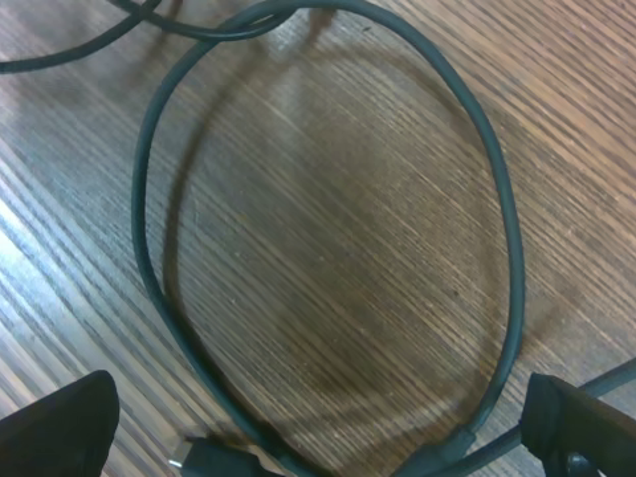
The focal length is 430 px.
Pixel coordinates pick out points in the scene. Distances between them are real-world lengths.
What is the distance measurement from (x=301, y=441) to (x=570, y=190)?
0.114m

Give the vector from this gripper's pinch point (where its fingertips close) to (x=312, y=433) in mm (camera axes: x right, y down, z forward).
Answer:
(-4, 27, 41)

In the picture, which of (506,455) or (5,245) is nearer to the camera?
(506,455)

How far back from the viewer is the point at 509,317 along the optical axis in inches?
5.09

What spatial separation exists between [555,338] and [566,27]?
0.096 m

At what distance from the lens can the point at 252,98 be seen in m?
0.144

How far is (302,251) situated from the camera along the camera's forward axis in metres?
0.139

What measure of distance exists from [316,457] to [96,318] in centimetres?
8.7

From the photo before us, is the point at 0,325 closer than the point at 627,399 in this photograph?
No

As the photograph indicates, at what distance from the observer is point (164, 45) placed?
0.489 feet

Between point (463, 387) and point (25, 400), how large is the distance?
0.485ft

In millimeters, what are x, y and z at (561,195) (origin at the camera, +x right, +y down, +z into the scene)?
(74, -13, 129)

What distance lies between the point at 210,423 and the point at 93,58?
132 mm

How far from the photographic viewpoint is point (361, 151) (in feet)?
0.452

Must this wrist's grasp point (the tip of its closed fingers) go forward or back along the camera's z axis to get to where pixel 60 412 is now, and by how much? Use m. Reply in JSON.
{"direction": "back", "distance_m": 0.019}

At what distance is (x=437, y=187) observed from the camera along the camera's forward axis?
0.134 meters

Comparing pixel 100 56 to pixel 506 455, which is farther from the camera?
pixel 100 56

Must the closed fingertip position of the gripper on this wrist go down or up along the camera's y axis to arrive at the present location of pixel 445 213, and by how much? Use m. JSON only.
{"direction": "up", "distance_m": 0.042}

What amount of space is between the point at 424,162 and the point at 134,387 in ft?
0.397

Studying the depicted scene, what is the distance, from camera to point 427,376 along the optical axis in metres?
0.132

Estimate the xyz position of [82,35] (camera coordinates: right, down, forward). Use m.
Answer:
(-0.084, -0.072, 0.153)

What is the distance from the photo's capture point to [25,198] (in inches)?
6.05

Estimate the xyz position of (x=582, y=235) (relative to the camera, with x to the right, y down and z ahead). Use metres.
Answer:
(0.080, -0.001, 0.128)

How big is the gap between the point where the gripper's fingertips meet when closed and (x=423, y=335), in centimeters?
4.9

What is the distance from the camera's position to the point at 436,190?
134 mm
